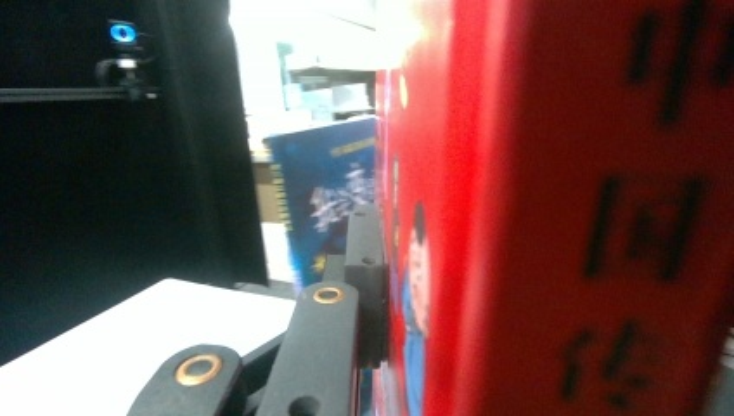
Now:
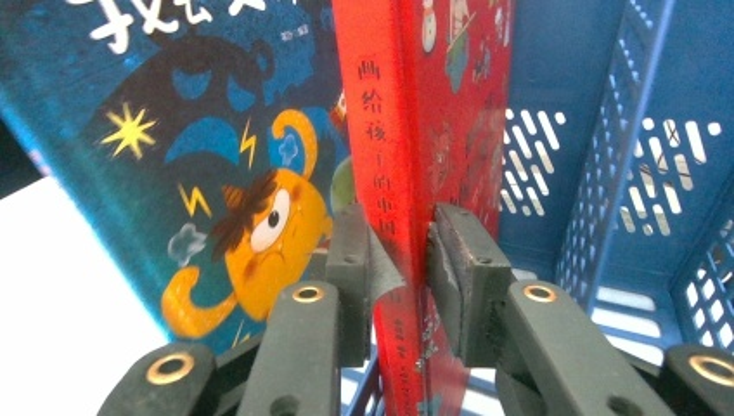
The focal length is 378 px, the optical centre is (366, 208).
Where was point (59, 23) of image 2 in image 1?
[310, 222]
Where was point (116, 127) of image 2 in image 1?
[316, 260]
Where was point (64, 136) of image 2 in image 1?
[304, 263]
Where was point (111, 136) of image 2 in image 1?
[314, 263]
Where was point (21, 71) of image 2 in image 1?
[300, 240]
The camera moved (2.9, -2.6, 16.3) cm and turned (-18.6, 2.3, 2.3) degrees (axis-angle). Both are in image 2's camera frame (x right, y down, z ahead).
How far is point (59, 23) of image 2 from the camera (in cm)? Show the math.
Match in image 1: (310, 222)
Lens distortion: small
Without the rotation = (310, 222) rotated by (18.6, -2.3, -2.3) degrees = (290, 99)
Shift in x = 290 − 59 = 231 px
Pixels from centre = 290 − 366 = -76 px
Depth = (focal length × move right − pixels from centre × move ahead) ÷ shift = (378 × 2.9 − (-76) × 16.3) ÷ 231 = (1096.2 − (-1238.8)) ÷ 231 = 2335 ÷ 231 = 10.1 cm
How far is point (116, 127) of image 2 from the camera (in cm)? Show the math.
Match in image 1: (316, 260)
Lens distortion: small
Without the rotation = (316, 260) rotated by (18.6, -2.3, -2.3) degrees = (300, 138)
Shift in x = 300 − 116 = 184 px
Pixels from centre = 300 − 366 = -66 px
Depth = (focal length × move right − pixels from centre × move ahead) ÷ shift = (378 × 2.9 − (-66) × 16.3) ÷ 184 = (1096.2 − (-1075.8)) ÷ 184 = 2172 ÷ 184 = 11.8 cm
